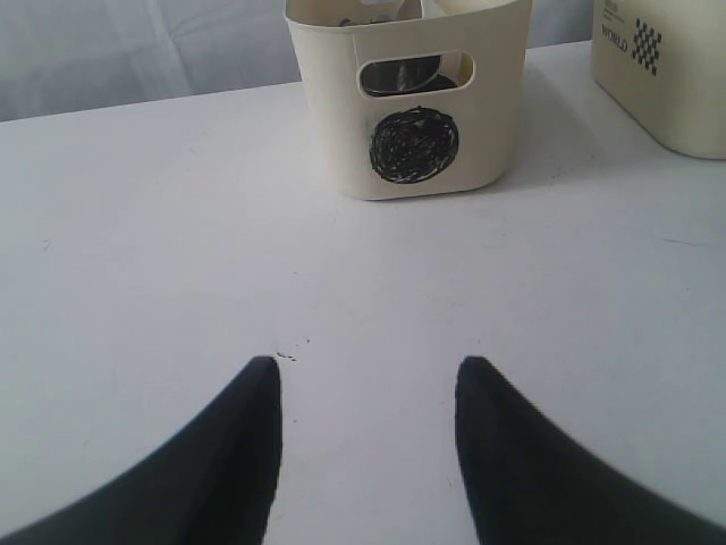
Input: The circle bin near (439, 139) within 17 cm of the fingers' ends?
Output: nope
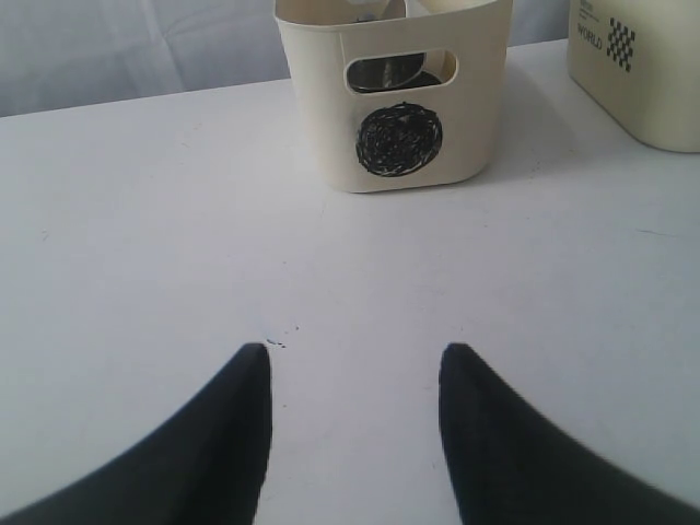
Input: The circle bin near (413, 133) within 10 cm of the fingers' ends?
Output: nope
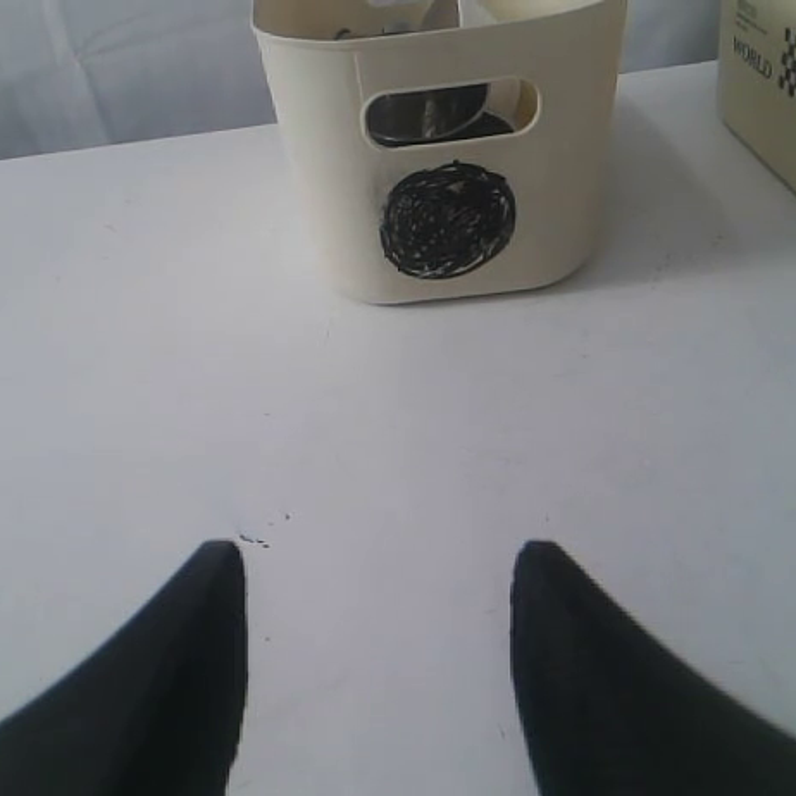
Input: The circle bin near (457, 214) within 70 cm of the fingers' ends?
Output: yep
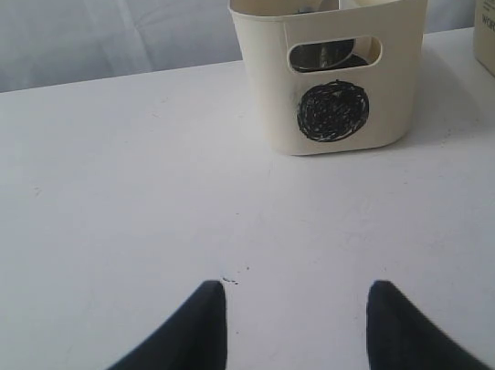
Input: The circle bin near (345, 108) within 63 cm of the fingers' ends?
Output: yep
